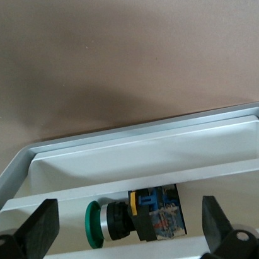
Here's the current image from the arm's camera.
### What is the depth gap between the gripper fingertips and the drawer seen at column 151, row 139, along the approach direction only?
Approximately 96mm

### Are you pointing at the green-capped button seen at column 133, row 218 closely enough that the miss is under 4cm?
Yes

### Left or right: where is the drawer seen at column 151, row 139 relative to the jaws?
Right

